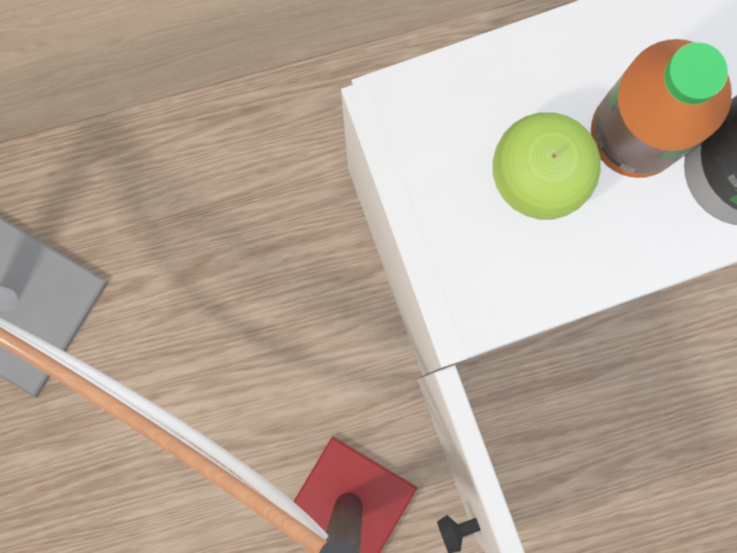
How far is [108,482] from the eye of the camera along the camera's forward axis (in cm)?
103.0

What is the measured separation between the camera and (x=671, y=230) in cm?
77.7

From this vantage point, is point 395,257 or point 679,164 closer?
point 679,164

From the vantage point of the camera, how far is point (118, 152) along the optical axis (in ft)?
3.471

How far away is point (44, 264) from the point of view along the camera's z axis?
1033 mm

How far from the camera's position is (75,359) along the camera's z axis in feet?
2.813

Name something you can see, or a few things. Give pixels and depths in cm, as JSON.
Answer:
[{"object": "bottle", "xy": [662, 107], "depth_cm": 66.2}]

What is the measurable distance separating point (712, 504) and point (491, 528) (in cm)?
34.0

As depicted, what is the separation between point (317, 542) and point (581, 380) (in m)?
0.419

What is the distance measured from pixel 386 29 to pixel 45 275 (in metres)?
0.820

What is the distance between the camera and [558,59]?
0.788m

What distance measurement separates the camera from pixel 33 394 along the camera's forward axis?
1023 millimetres

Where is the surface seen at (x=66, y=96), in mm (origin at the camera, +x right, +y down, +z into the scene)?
(-419, -250, 1707)

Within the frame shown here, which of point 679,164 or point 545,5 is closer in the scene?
point 679,164

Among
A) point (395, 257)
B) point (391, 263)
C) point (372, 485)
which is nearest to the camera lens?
point (395, 257)

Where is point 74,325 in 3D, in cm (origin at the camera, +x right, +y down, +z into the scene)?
(-24.6, 4.1, 102.8)

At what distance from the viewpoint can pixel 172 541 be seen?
1.025m

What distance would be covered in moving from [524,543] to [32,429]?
423mm
